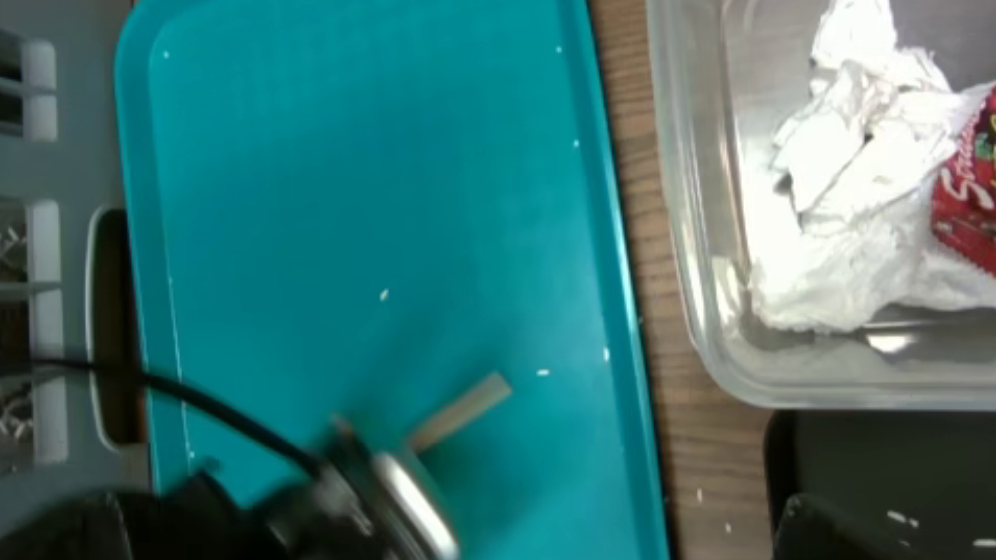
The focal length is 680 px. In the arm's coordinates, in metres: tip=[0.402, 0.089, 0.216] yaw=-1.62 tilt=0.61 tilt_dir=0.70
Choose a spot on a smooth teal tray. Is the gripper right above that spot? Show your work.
Smooth teal tray: pixel (376, 203)
Where the gripper would land: (667, 365)
Error right in the image ≈ -0.148 m
Error up in the image ≈ 0.077 m
Image right, in the arm's axes = (cos(yaw), sin(yaw)) = (cos(-1.62), sin(-1.62)) = (-0.049, -0.999)
Image up, in the arm's axes = (-sin(yaw), cos(yaw)) = (0.999, -0.049)
Move = error right × image right + error up × image up = -0.148 × (-0.049, -0.999) + 0.077 × (0.999, -0.049) = (0.084, 0.144) m
Goal = tip + move = (0.402, 0.089) + (0.084, 0.144) = (0.486, 0.233) m
Distance to move = √(0.084² + 0.144²) = 0.167 m
Lined up (within 0.02 m)? 0.167 ≥ 0.02, so no
